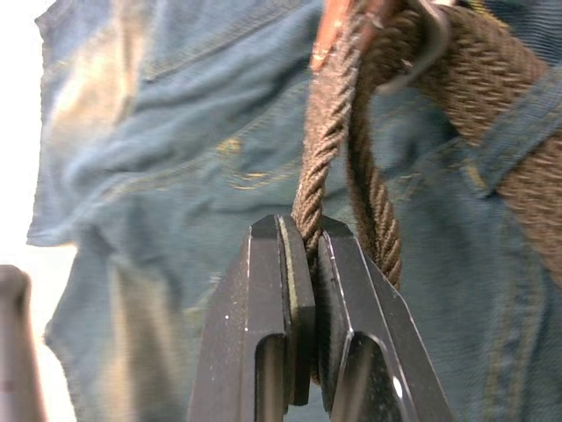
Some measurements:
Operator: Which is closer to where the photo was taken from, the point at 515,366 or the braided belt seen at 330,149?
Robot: braided belt seen at 330,149
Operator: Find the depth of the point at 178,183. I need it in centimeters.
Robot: 23
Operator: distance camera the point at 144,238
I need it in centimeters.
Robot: 24
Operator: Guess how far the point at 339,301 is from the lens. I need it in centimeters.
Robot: 6
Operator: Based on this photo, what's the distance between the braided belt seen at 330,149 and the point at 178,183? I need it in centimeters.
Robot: 16
